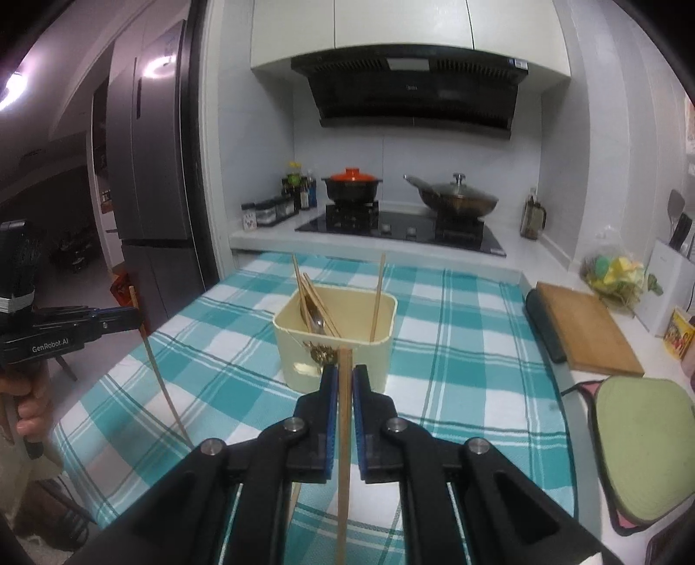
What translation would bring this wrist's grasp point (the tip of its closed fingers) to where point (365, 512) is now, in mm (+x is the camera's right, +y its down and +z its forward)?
(25, 205, 104)

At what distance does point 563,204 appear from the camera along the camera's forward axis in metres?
0.69

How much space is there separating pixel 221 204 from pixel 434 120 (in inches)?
37.22

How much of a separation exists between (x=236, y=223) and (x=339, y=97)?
70.8 centimetres

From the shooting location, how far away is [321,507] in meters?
0.24

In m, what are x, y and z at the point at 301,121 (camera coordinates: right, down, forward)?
(-0.218, -0.936, 1.162)

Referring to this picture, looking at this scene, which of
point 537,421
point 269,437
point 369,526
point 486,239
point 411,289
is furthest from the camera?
point 486,239

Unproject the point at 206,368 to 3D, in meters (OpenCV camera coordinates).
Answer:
(-0.252, 0.125, 0.435)

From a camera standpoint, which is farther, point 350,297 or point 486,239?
point 486,239

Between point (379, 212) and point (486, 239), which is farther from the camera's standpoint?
point (379, 212)

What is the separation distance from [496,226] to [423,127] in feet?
1.90

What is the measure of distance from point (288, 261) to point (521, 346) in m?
0.70

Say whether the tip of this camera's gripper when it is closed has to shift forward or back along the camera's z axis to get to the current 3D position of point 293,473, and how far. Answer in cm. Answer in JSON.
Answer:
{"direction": "back", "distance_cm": 6.3}

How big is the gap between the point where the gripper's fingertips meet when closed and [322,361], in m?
0.22

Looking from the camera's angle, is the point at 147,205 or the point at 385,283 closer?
the point at 385,283

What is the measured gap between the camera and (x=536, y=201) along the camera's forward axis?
917 millimetres

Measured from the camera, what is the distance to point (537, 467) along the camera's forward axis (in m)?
0.24

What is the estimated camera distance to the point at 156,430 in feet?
1.00

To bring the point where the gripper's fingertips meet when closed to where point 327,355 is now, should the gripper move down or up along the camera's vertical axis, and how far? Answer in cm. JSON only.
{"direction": "down", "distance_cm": 3.3}

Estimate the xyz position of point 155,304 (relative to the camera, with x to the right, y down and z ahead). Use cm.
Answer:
(-114.0, 2.5, 133.4)

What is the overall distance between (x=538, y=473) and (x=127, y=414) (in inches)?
25.47

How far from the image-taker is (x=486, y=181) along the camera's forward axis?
1029mm

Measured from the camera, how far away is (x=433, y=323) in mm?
546

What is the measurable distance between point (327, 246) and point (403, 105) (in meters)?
0.72

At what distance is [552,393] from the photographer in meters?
0.35

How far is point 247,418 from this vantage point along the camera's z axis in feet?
1.15

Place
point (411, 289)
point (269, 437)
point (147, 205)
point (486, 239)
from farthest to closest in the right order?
point (147, 205), point (486, 239), point (411, 289), point (269, 437)
